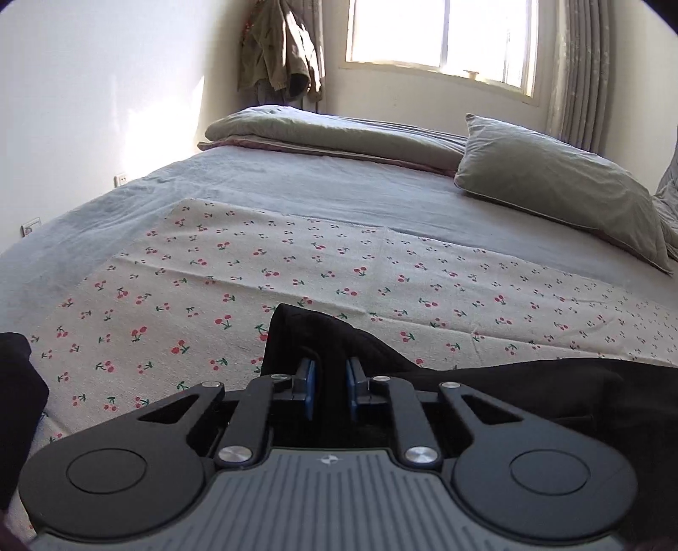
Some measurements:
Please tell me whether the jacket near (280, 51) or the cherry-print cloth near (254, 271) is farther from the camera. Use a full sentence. Of the jacket near (280, 51) and the cherry-print cloth near (254, 271), the camera is farther from the jacket.
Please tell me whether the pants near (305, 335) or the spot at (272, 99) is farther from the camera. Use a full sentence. Of the pants near (305, 335) and the spot at (272, 99), the camera is farther from the spot at (272, 99).
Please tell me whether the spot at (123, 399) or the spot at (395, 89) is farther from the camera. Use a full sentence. Of the spot at (123, 399) and the spot at (395, 89), the camera is farther from the spot at (395, 89).
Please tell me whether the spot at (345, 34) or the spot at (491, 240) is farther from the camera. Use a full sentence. Of the spot at (345, 34) and the spot at (491, 240), the camera is farther from the spot at (345, 34).
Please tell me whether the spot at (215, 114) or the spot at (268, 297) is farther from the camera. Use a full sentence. Of the spot at (215, 114) and the spot at (268, 297), the camera is farther from the spot at (215, 114).
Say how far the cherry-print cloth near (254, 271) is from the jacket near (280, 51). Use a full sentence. distance from the cherry-print cloth near (254, 271) to the jacket near (280, 51) is roughly 74.5 in
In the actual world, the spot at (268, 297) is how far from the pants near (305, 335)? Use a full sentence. The distance separating the spot at (268, 297) and the pants near (305, 335) is roughly 4.9 in.
